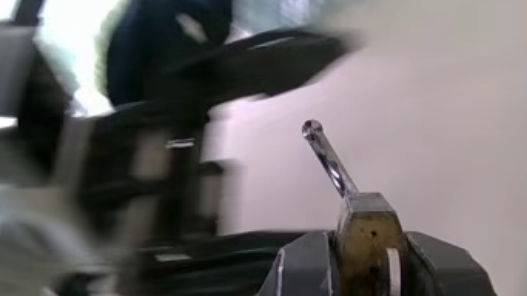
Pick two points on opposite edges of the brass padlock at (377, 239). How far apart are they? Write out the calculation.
Physical size ≈ 1.1 cm
Endpoints: (334, 248), (405, 234)
Apparent size = √((405 - 334)² + (248 - 234)²) = 72 px
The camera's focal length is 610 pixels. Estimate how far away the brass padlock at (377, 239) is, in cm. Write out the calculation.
Depth = focal length · physical size / apparent size = 610 · 1.1 / 72 = 9.3 cm
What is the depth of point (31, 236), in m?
0.23
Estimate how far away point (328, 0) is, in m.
0.50
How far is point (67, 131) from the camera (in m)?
0.20
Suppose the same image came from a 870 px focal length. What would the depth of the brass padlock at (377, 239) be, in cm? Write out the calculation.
Depth = focal length · physical size / apparent size = 870 · 1.1 / 72 = 13.3 cm
